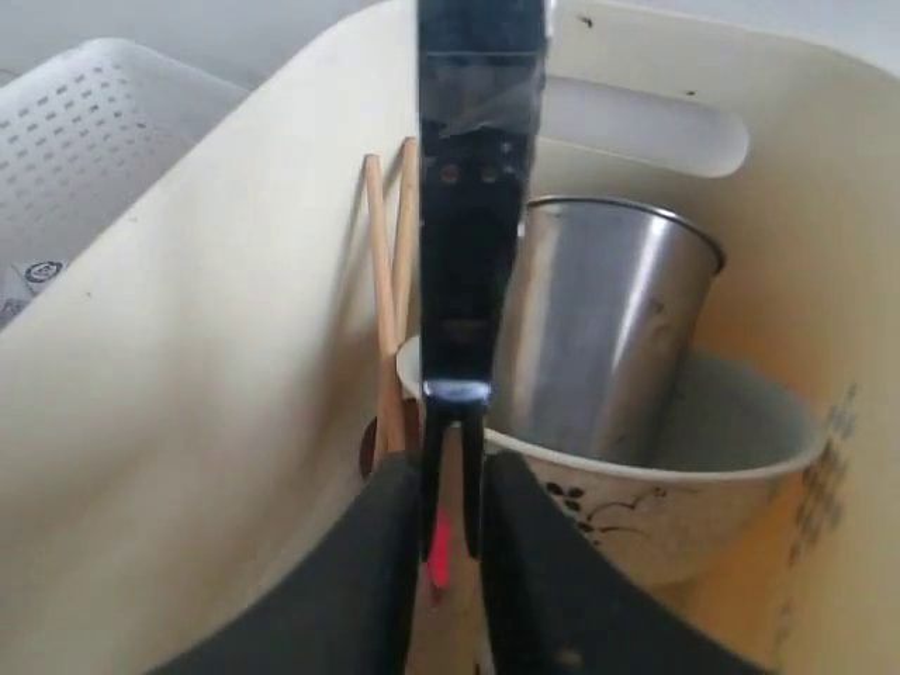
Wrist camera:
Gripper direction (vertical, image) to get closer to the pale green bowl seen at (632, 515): down.
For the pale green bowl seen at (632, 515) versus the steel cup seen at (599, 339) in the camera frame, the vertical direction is down.
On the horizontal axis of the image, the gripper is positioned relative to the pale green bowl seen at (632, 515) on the left.
